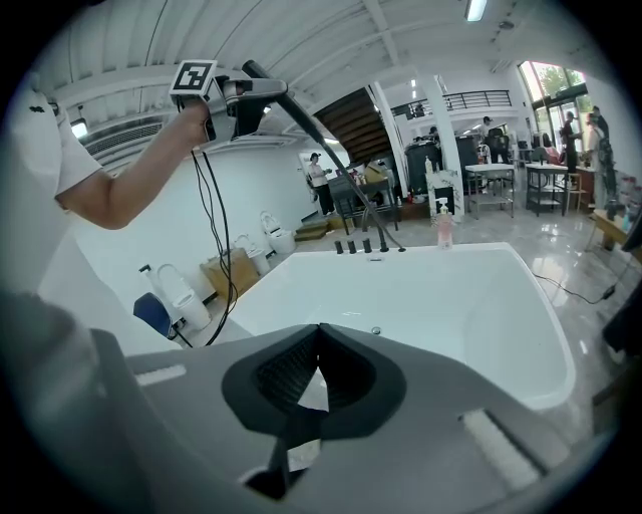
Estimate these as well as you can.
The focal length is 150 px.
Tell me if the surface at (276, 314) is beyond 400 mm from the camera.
Yes
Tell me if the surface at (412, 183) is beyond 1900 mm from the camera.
Yes
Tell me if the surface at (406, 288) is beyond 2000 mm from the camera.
No
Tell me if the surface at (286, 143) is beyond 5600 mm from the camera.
No
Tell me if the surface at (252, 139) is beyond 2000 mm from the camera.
Yes
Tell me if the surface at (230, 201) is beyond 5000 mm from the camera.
No
